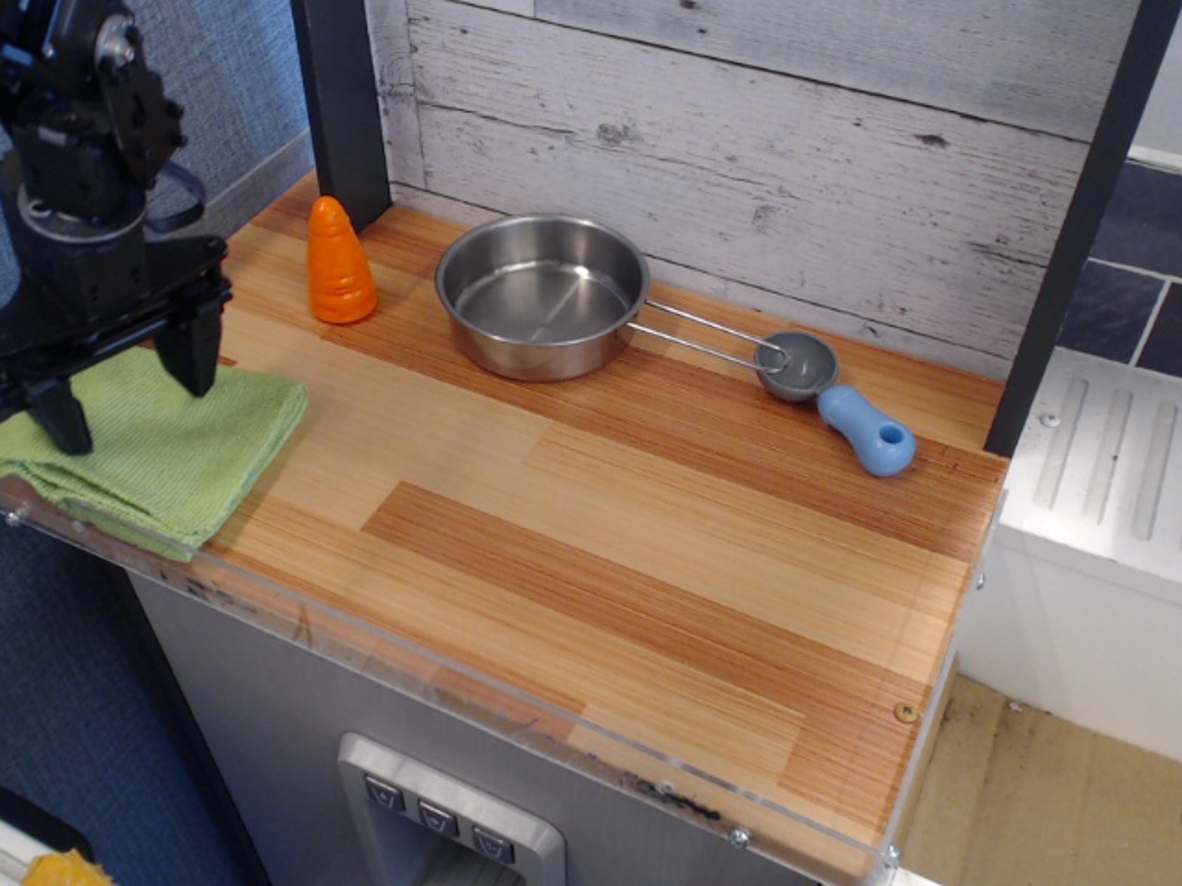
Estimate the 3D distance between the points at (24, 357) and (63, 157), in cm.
8.5
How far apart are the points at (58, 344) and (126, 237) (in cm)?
6.6
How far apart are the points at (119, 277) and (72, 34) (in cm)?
10.9
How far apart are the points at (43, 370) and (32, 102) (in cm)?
9.8
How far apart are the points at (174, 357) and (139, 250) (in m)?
0.081
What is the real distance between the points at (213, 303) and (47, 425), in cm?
7.7
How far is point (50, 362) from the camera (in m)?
0.414
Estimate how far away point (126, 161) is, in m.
0.360
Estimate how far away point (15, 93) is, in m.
0.361
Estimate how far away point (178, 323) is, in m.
0.450
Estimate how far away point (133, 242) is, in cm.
39.7
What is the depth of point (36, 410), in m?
0.410
